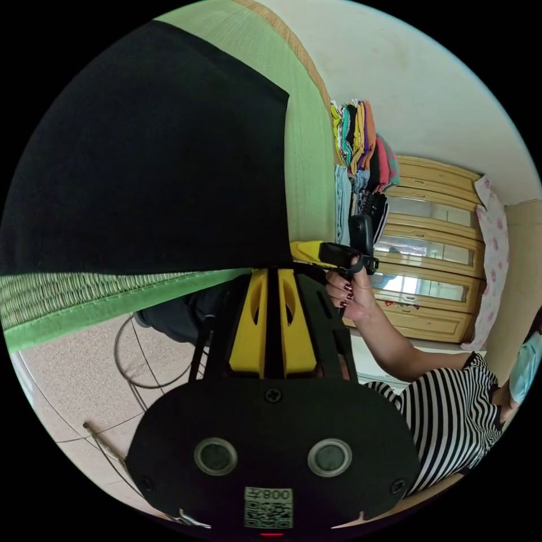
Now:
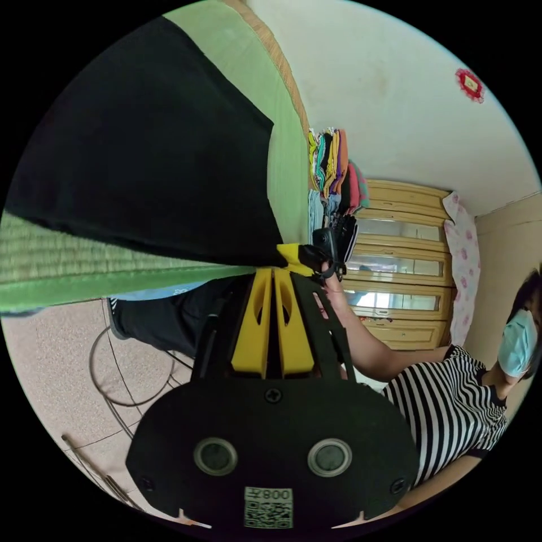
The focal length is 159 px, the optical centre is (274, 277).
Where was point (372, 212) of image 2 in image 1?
[403, 190]
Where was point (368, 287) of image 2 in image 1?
[396, 270]
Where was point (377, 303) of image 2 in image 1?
[405, 288]
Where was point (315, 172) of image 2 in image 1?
[341, 146]
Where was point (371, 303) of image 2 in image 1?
[398, 287]
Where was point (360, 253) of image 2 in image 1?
[390, 233]
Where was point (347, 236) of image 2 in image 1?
[377, 215]
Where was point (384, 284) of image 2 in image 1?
[412, 269]
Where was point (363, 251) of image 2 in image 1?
[393, 232]
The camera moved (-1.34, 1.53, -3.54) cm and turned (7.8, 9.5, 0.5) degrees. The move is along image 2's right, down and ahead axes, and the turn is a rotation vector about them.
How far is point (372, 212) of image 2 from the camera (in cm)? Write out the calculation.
Match in image 1: (403, 190)
Lens distortion: too large to triangulate
Estimated depth ≈ 174.2 cm
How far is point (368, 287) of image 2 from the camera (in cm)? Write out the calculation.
Match in image 1: (396, 270)
Lens distortion: too large to triangulate
Estimated depth ≈ 195.7 cm
